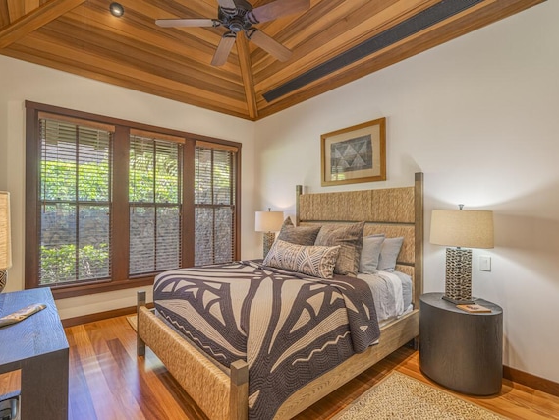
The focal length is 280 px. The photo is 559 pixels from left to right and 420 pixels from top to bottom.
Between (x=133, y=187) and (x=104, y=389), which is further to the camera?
(x=133, y=187)

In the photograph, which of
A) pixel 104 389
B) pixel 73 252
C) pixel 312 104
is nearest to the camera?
pixel 104 389

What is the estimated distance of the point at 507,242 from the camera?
7.81 feet

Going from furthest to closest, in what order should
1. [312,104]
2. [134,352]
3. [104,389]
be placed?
[312,104] > [134,352] > [104,389]

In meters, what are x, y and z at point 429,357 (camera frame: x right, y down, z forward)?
(1.14, 1.13, 2.22)

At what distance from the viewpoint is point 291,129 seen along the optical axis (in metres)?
4.31

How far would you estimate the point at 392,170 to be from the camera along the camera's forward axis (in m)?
3.15

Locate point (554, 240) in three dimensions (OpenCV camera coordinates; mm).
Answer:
(1996, 221, 2163)

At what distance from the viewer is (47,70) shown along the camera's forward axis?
118 inches

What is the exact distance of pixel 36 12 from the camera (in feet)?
8.43

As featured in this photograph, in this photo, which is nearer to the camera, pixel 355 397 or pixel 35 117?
pixel 355 397

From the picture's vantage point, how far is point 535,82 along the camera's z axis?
7.45 feet

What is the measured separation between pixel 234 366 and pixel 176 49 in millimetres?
3702

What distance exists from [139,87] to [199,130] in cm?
98

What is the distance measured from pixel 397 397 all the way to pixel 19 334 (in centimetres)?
223

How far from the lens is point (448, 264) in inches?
94.1

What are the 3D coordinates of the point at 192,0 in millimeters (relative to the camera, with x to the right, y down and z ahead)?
(-984, -2341, 3121)

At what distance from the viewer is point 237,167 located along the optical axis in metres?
4.76

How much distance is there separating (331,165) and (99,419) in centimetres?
327

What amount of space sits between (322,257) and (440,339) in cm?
104

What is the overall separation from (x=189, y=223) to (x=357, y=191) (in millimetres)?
2405

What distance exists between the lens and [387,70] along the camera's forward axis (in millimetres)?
3181

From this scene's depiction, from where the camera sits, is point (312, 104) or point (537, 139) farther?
point (312, 104)
